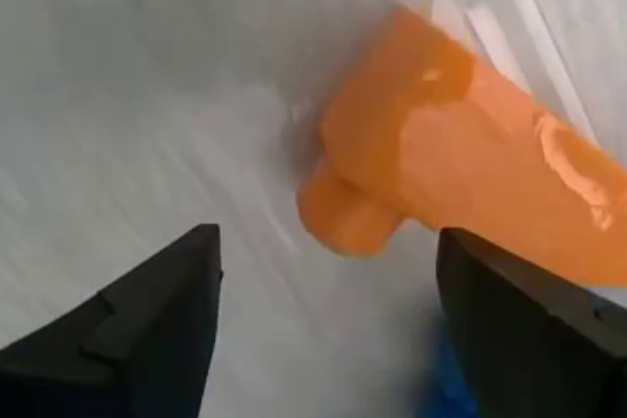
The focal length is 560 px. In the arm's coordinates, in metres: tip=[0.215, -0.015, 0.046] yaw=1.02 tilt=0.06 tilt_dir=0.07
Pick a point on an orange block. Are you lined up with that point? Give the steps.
Orange block: pixel (450, 155)
Spot straight below the gripper: (321, 189)
Error right in the image ≈ 0.029 m
Error up in the image ≈ 0.011 m
Image right, in the arm's axes = (cos(yaw), sin(yaw)) = (cos(1.02), sin(1.02)) = (0.523, 0.852)
Image up, in the arm's axes = (-sin(yaw), cos(yaw)) = (-0.852, 0.523)
Move = error right × image right + error up × image up = 0.029 × (0.523, 0.852) + 0.011 × (-0.852, 0.523) = (0.006, 0.030) m
Target = tip + move = (0.215, -0.015) + (0.006, 0.030) = (0.221, 0.015) m
Distance to move = √(0.006² + 0.030²) = 0.031 m
Lined up (within 0.02 m)? 0.031 ≥ 0.02, so no
